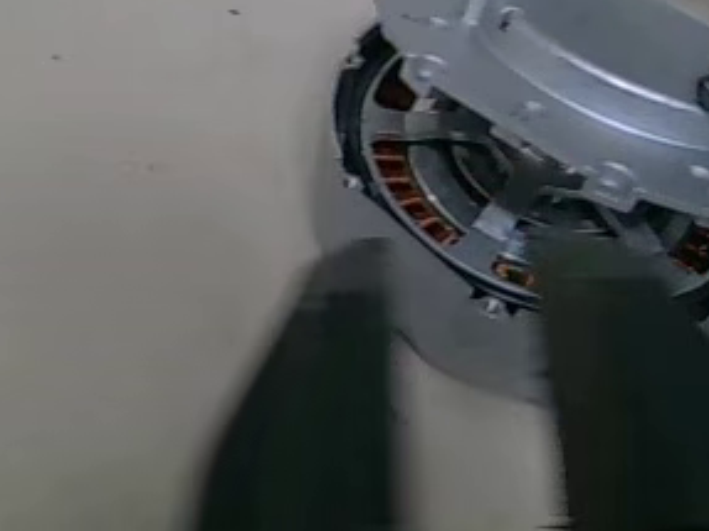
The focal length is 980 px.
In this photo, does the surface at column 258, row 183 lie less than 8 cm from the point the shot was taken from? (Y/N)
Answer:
N
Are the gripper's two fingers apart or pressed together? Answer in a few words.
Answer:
Apart, with a gap between
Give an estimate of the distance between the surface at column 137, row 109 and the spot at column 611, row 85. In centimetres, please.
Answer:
It comes to 9.4 cm.
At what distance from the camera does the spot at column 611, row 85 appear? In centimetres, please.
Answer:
Looks like 14.1 cm.
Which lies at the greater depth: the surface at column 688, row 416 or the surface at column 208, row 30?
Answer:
That would be the surface at column 208, row 30.
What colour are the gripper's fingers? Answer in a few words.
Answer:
Dark, nearly black
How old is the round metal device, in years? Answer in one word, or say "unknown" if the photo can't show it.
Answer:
Unknown
